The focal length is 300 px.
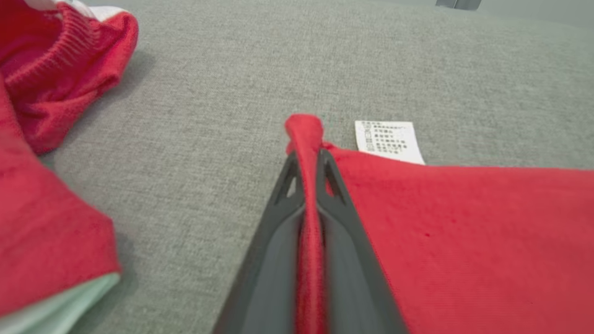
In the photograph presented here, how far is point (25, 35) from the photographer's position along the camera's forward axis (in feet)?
0.42

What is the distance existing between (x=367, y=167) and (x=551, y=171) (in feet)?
0.23

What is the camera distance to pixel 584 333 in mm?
82

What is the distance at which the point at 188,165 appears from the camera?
125mm

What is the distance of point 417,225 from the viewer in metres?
0.10

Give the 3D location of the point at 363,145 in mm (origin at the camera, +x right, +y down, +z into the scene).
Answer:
(28, -10, 128)

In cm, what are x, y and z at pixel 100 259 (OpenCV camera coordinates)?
(-5.4, 2.6, 8.5)

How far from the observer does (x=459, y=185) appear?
10.8 centimetres

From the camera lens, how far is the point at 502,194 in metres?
0.11

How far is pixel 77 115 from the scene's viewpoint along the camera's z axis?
0.439 feet

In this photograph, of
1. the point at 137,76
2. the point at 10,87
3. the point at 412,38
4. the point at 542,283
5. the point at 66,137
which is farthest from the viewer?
the point at 412,38

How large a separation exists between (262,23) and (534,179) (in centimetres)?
17.5

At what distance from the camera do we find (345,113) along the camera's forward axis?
14.1 centimetres

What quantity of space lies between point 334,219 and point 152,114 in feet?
0.36

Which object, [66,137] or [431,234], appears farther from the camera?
[66,137]

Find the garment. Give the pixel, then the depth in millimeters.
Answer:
(524, 251), 96 millimeters

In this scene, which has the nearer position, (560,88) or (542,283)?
(542,283)

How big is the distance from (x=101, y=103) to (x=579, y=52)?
0.938ft
